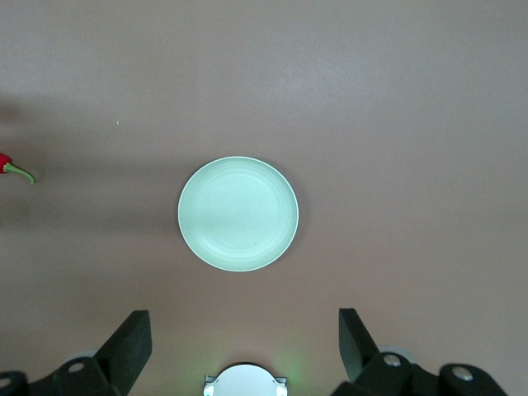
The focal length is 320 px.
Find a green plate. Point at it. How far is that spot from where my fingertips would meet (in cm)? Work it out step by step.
Where the fingertips would meet: at (245, 315), depth ≈ 16.4 cm
Green plate: at (239, 214), depth ≈ 61.1 cm
Ahead = object depth − fingertip depth = 61.1 − 16.4 = 44.7 cm
Right of the fingertips ≈ -4.0 cm
Down from the fingertips ≈ -3.0 cm
Distance = √(ahead² + right² + down²) = √(44.7² + (-4.0)² + (-3.0)²) = 45.0 cm
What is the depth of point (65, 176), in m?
0.595
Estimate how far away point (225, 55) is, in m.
0.546
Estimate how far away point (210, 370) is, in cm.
70.6
